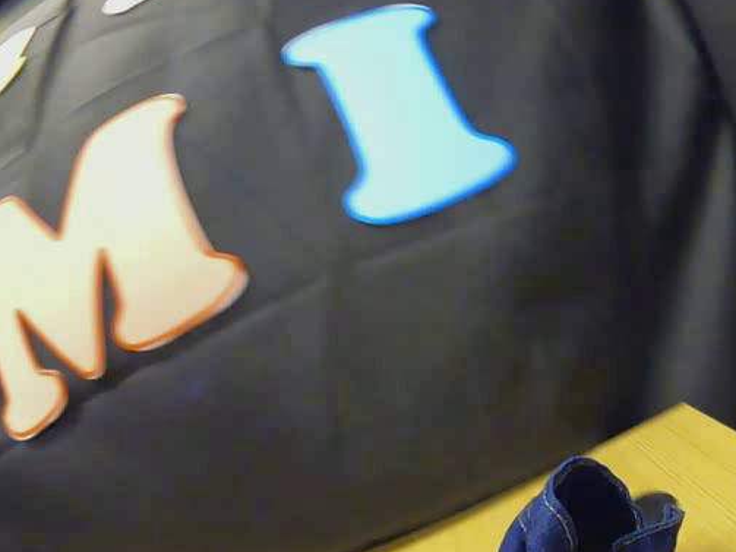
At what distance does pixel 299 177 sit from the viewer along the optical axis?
0.454m

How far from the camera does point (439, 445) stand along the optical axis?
1.446 ft

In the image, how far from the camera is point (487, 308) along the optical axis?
0.454m

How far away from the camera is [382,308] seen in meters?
0.443

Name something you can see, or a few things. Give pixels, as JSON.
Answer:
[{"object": "waist", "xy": [593, 530]}]

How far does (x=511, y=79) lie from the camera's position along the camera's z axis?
0.464 meters

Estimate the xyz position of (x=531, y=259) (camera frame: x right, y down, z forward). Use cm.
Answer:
(16.7, -2.2, 46.5)

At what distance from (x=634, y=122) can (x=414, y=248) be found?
0.317 meters

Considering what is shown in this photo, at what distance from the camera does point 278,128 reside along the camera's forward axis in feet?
1.489

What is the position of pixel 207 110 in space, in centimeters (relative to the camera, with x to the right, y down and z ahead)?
(-18.3, -20.0, 44.4)

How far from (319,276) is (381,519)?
11.32 inches

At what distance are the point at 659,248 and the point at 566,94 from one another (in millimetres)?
238

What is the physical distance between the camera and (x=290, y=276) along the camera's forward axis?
0.444m

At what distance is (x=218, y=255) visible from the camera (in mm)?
443

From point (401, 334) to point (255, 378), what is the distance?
0.150 m
